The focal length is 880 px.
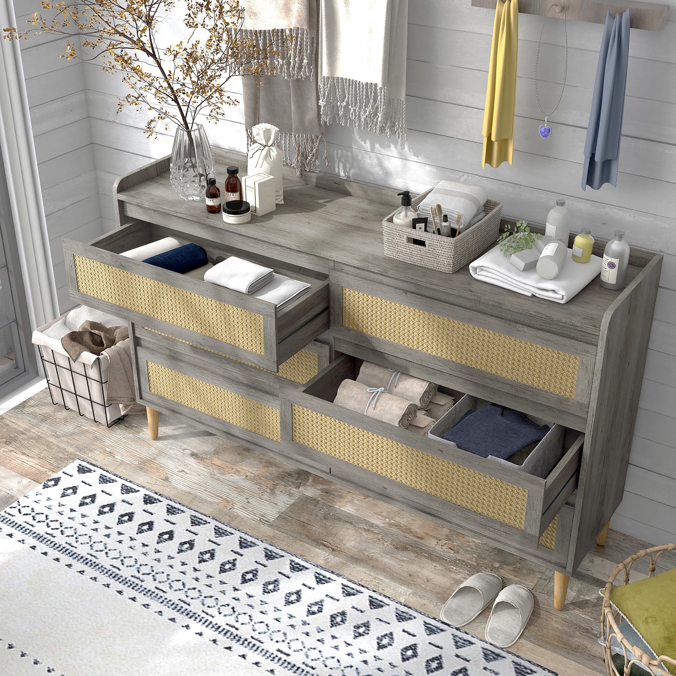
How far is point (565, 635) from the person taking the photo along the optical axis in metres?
2.27

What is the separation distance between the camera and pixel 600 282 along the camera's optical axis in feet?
6.92

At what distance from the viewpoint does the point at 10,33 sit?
2.68m

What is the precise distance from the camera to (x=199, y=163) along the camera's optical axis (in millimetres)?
2555

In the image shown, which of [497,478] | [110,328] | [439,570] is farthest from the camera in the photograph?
[110,328]

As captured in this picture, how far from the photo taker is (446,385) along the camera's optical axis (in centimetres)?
227

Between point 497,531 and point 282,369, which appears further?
point 282,369

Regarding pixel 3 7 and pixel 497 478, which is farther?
pixel 3 7

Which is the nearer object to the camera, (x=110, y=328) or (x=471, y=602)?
(x=471, y=602)

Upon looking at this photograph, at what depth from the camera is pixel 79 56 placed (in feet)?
9.76

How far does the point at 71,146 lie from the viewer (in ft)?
10.1

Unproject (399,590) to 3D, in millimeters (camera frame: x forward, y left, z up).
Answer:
(2396, -167, -687)

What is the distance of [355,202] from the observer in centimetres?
256

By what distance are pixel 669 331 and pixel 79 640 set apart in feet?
5.59

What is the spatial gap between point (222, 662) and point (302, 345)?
820 mm

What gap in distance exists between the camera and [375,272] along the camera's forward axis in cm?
221

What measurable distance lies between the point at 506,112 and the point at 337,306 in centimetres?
65

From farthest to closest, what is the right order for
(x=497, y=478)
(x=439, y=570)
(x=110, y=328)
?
(x=110, y=328)
(x=439, y=570)
(x=497, y=478)

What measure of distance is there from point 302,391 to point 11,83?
1462 mm

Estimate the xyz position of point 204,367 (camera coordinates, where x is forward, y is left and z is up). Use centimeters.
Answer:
(258, 39, -9)

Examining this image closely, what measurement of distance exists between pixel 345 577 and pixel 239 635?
0.34m

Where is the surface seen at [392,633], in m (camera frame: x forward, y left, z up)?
(2.27, -0.14, -0.76)

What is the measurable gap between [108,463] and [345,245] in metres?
1.13
